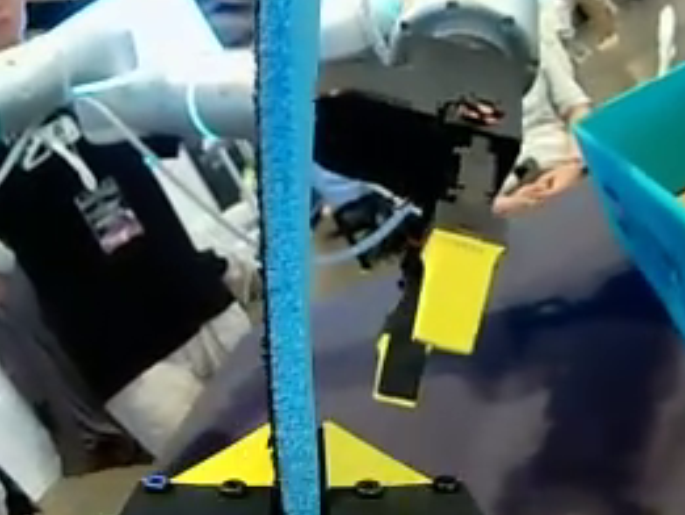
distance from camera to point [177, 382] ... 107.4 cm
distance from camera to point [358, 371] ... 65.7 cm
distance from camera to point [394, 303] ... 78.7 cm
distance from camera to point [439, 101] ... 25.9 cm
